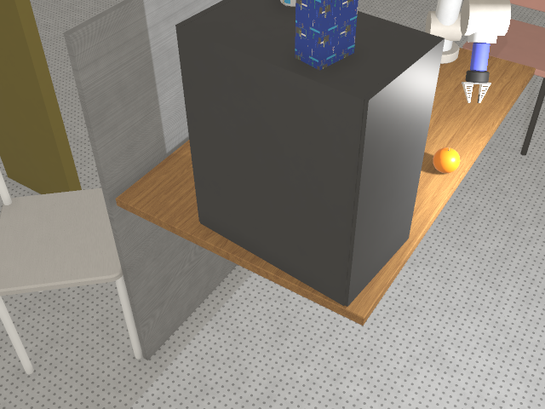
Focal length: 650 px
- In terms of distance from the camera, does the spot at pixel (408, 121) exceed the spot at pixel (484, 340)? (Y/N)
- N
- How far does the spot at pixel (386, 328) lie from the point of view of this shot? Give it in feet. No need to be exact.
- 8 feet
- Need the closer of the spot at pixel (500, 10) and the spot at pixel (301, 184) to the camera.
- the spot at pixel (301, 184)
